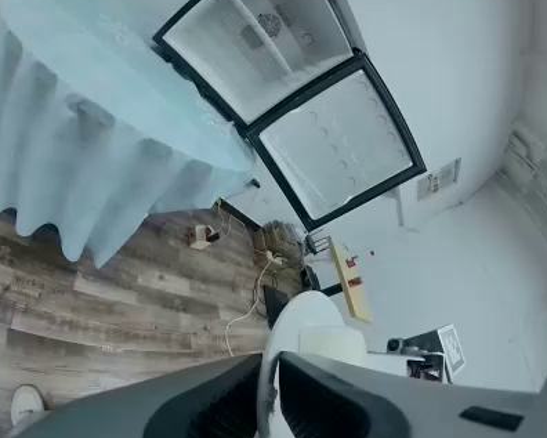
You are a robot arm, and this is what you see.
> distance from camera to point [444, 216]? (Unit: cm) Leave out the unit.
217.8
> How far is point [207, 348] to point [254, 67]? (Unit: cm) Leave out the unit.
123.7
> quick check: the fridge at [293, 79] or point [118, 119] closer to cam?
point [118, 119]
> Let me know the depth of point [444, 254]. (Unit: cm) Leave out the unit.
197.2
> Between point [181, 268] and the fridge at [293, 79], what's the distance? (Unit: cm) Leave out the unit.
99.0
